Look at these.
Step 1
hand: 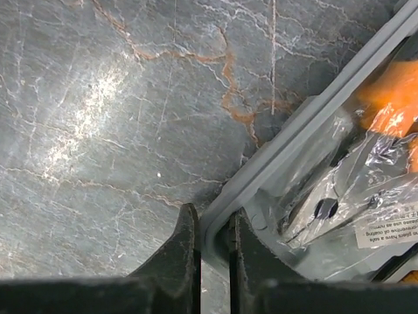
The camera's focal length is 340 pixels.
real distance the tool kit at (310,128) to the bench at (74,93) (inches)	3.9
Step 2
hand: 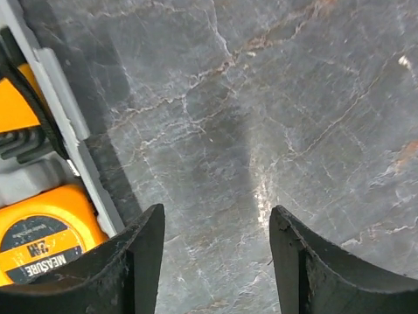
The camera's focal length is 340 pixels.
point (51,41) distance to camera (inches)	7.2
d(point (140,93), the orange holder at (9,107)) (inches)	2.5
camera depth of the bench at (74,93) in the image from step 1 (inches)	5.9
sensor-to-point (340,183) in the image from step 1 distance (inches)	5.1
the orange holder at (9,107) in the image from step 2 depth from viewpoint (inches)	6.6
